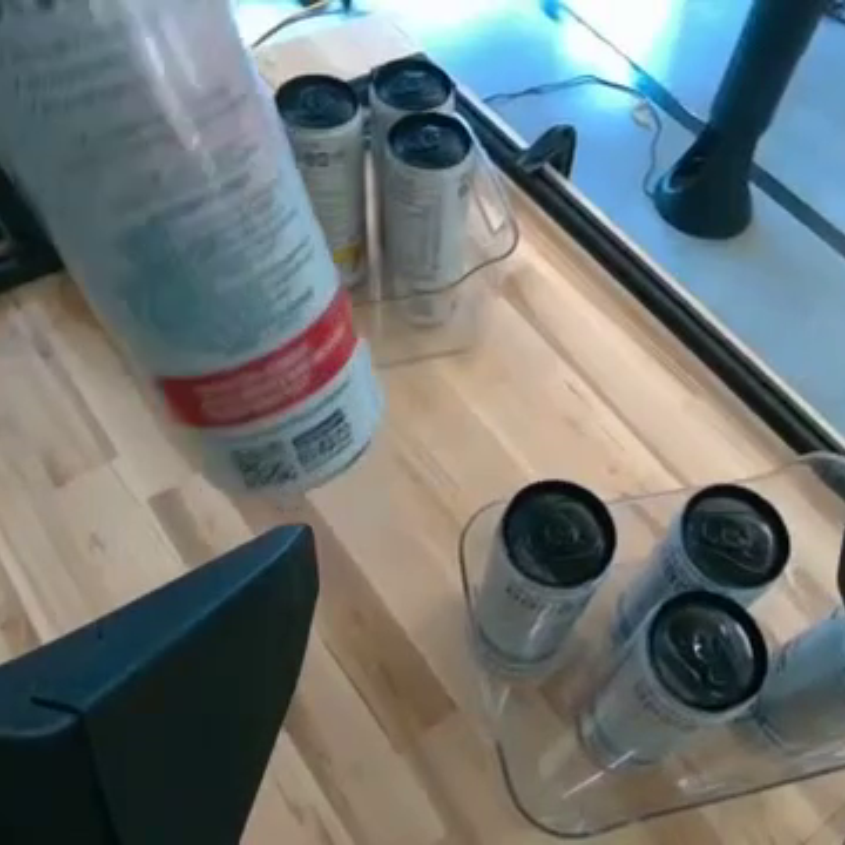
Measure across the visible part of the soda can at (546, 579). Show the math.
Real size ≈ 5.0 cm
Edges: (489, 561), (592, 595)
Size in pixels = √((592 - 489)² + (595 - 561)²) = 108 px
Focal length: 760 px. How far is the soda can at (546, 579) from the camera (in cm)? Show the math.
Depth = focal length × real size / size in pixels = 760 × 5.0 / 108 = 35.2 cm
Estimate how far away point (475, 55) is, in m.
2.251
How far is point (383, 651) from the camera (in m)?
0.467
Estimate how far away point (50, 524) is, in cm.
48.1
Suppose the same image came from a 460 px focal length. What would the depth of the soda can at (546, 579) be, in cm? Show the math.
Depth = focal length × real size / size in pixels = 460 × 5.0 / 108 = 21.3 cm
